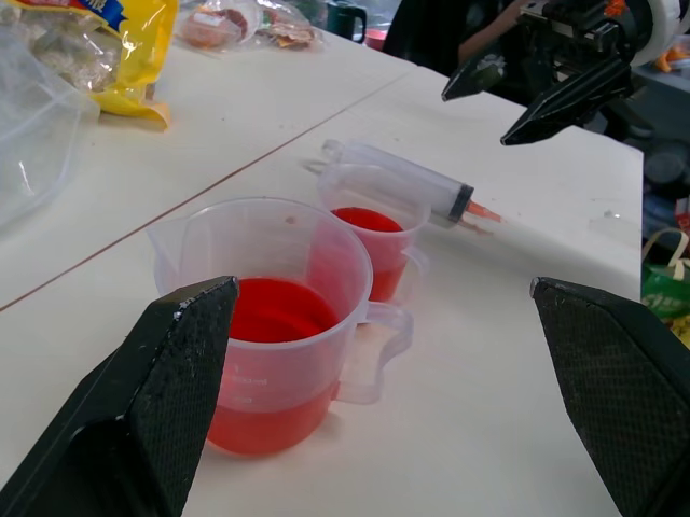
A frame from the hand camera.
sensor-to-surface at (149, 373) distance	6.1 cm.
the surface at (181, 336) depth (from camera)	7.0 cm.
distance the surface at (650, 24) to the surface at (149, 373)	32.2 cm.
